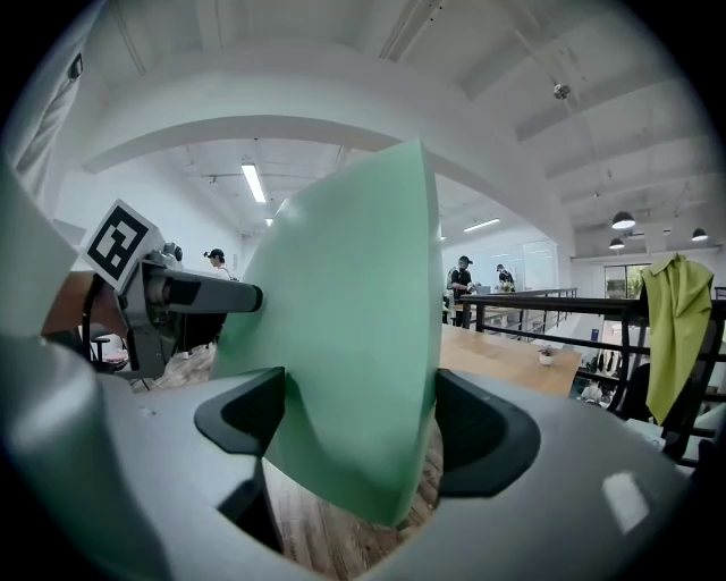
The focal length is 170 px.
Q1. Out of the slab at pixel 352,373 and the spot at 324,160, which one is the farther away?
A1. The farther one is the spot at 324,160.

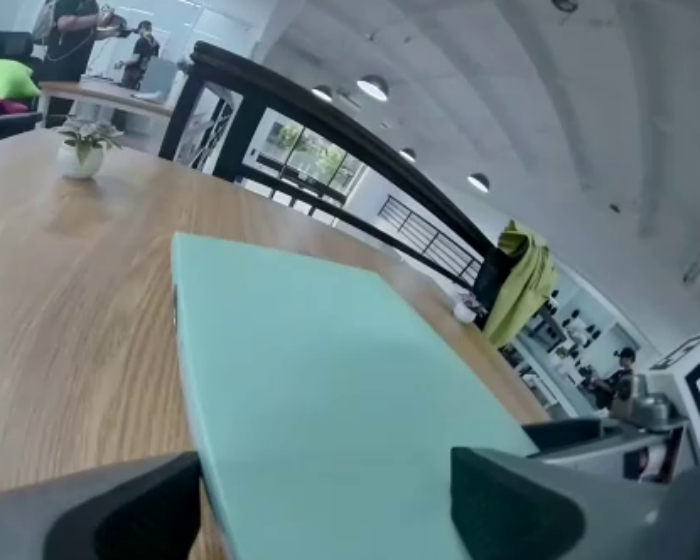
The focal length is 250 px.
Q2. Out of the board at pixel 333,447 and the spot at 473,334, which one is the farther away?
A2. The farther one is the spot at 473,334.

